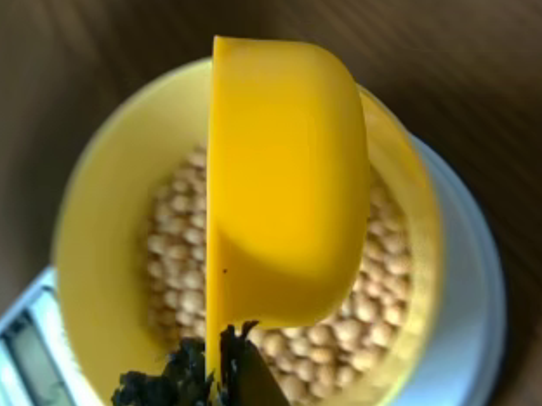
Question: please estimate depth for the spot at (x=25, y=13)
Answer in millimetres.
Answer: Roughly 324 mm from the viewpoint.

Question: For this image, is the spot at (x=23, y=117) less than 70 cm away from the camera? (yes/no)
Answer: yes

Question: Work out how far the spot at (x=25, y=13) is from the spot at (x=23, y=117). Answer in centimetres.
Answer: ~6.9 cm

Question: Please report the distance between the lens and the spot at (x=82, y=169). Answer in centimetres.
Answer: Roughly 18.1 cm from the viewpoint.

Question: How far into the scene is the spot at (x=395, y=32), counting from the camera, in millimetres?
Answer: 248 mm from the camera.

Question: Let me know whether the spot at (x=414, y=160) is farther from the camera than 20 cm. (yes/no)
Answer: no

